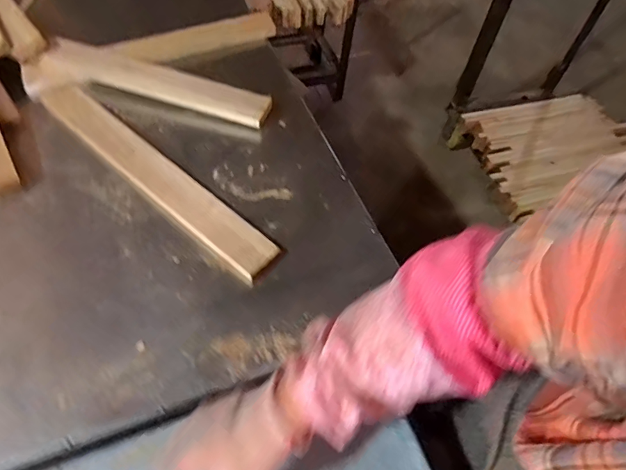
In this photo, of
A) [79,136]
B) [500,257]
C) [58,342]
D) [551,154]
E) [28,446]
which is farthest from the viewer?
[551,154]

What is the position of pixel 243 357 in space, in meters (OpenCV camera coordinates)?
(-0.086, 0.152, 0.556)

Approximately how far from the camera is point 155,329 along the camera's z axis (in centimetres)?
57.3

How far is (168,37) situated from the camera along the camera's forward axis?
89.5 cm

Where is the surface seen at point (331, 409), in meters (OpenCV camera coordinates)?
(0.015, 0.138, 0.352)

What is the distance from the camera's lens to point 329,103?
6.493 feet

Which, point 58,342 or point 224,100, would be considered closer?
point 58,342

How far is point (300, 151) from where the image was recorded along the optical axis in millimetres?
769

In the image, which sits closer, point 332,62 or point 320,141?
point 320,141

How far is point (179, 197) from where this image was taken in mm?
682

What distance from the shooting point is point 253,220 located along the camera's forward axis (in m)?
0.676

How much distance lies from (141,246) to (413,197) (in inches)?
55.38

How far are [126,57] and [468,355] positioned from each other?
81.9 cm

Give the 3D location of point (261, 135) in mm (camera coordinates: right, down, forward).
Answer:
(-90, -174, 784)

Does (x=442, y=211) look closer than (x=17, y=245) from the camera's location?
No

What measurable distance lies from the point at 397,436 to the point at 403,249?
1.351m

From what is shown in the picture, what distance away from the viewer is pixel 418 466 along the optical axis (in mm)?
515

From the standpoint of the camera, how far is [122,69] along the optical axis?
2.739ft

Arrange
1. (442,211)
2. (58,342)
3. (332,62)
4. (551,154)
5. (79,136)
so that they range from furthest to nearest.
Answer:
(332,62) > (442,211) > (551,154) > (79,136) > (58,342)

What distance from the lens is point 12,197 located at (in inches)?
26.94

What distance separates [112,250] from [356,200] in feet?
1.224

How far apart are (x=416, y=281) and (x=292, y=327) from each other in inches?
10.82

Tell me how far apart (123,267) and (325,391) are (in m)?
0.395
